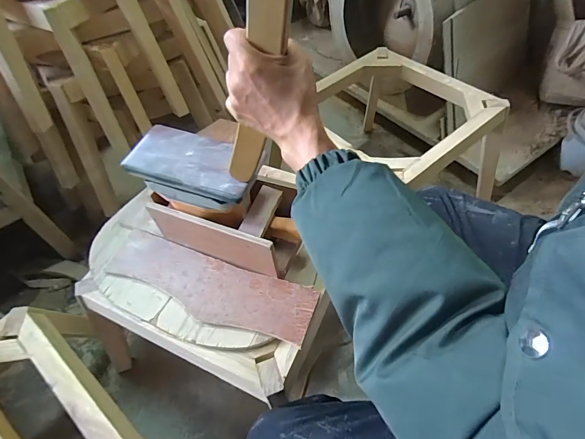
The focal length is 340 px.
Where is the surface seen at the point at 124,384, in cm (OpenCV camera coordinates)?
(-44.8, 44.1, 92.0)

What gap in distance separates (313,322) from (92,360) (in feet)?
2.58

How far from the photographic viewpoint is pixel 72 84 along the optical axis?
853mm

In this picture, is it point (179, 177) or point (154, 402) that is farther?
point (154, 402)

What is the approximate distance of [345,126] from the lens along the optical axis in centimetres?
152.5

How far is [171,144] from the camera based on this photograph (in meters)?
0.57

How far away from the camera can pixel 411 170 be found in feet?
2.62

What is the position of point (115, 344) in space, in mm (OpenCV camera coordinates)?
(-480, 340, 936)

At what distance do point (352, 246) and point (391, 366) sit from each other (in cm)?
9.0

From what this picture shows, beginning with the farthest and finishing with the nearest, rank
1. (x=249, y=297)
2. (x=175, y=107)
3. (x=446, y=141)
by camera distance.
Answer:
(x=175, y=107), (x=446, y=141), (x=249, y=297)

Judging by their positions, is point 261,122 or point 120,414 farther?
point 120,414

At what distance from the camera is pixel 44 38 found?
32.15 inches

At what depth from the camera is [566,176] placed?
1.25 meters

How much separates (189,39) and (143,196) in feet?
1.52

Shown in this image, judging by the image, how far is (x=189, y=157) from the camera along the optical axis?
561mm

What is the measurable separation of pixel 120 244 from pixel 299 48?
1.51 meters

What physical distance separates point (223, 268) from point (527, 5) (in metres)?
1.54

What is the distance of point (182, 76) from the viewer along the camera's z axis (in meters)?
0.98

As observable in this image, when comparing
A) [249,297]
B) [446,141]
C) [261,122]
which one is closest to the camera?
[261,122]

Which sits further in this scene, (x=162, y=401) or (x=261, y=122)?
(x=162, y=401)

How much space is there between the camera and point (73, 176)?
39.71 inches

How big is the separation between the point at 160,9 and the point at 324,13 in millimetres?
1126

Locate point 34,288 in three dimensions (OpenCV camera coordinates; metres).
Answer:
(-0.857, 0.230, 1.143)
